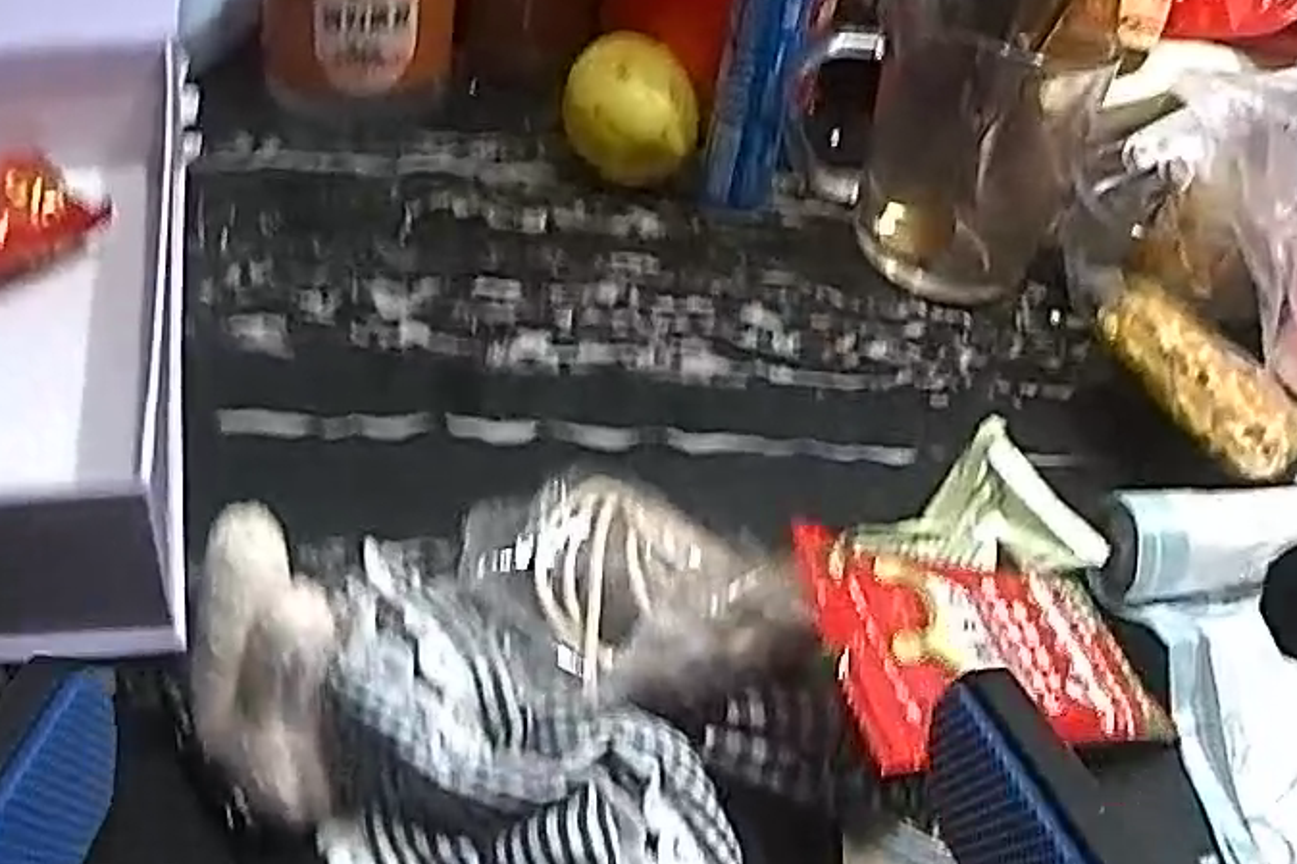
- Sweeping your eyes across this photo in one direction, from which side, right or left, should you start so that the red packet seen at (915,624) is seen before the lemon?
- right
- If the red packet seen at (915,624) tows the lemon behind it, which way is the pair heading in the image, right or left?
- right
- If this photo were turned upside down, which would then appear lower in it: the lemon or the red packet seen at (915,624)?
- the lemon
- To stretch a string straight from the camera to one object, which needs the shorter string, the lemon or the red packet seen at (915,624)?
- the red packet
